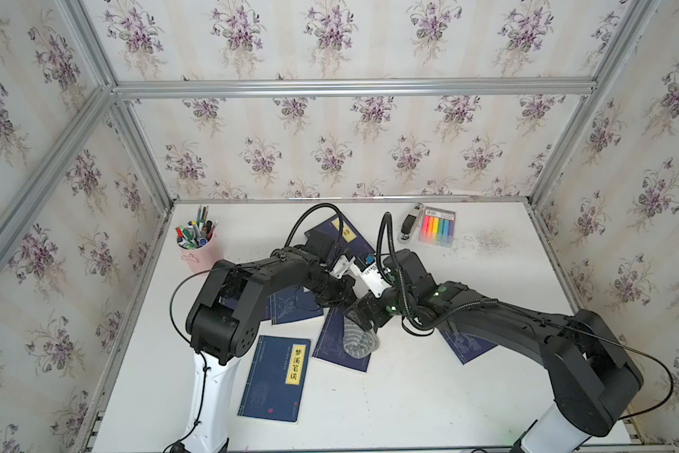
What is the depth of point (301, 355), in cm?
89.8
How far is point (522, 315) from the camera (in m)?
0.543
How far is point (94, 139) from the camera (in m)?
0.868
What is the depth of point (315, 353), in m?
0.903
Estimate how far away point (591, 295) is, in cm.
103.9
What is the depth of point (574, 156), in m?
1.107
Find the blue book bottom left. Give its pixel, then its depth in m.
(273, 389), 0.853 m
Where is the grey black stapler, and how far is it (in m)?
(408, 225), 1.104 m
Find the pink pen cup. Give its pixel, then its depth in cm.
(199, 241), 98.7 cm
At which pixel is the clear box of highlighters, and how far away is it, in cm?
(437, 225), 116.3 cm
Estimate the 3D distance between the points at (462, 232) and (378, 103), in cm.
44.9
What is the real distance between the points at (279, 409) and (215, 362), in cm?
30.3
